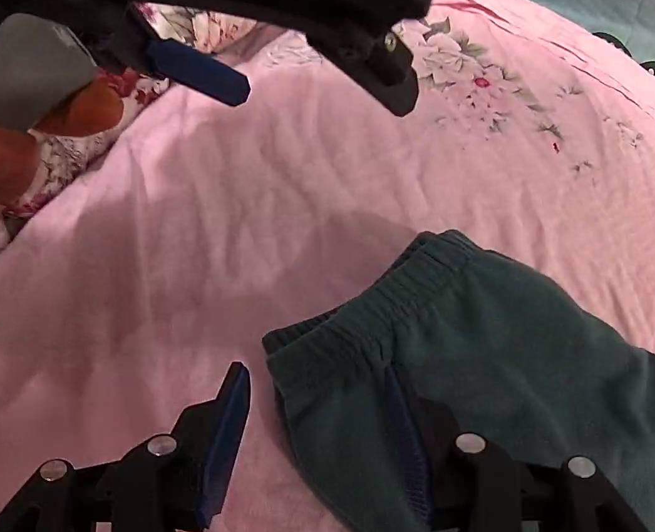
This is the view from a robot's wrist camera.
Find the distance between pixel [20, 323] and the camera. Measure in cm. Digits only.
16.0
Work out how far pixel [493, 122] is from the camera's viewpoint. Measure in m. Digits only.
0.262
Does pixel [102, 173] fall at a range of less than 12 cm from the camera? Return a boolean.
false
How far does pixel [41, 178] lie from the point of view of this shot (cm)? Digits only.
19.9
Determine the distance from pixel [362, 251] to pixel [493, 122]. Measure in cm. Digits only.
16.3
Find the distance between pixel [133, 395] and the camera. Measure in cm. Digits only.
14.6
